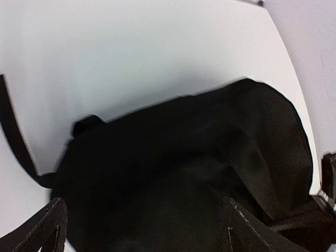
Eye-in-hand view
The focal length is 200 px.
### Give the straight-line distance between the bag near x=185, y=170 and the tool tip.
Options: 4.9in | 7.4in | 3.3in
3.3in

